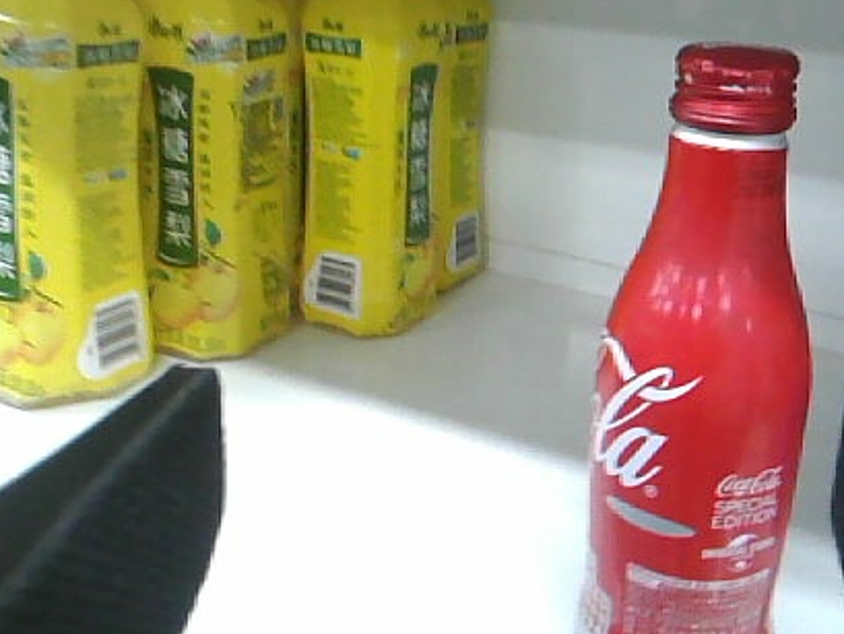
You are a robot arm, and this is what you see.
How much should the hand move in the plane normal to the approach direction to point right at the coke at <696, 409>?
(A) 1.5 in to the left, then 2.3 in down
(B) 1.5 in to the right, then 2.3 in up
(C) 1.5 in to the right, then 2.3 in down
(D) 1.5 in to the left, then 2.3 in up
C
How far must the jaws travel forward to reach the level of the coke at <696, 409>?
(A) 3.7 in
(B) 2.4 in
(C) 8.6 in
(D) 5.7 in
A
